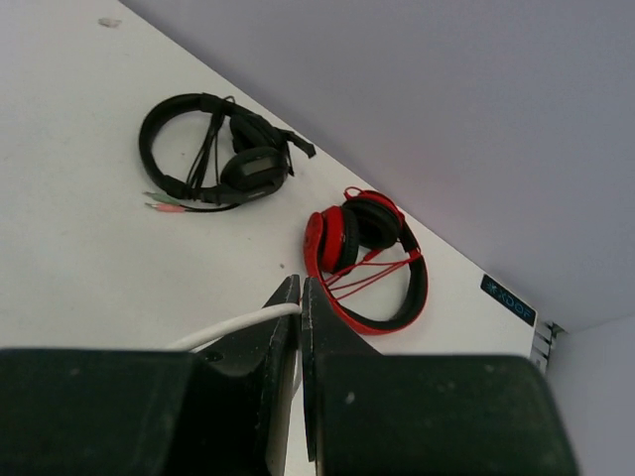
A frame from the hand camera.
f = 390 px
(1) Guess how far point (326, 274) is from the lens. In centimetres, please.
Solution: 49.4
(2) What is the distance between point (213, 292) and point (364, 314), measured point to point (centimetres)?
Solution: 19.7
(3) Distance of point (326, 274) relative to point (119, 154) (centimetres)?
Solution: 31.0
